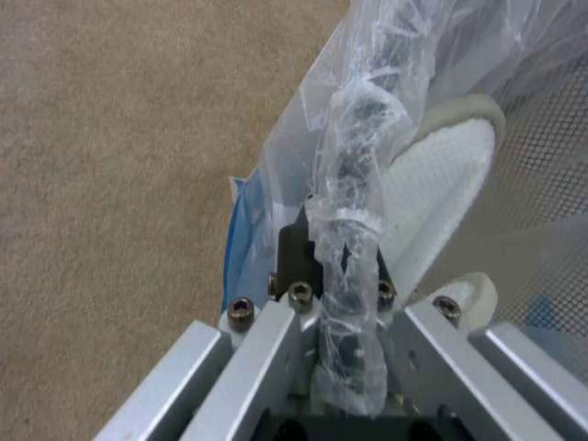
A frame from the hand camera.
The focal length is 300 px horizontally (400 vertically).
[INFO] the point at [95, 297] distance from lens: 31.7 cm
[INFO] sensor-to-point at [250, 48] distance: 50.1 cm
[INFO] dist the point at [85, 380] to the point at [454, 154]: 35.5 cm
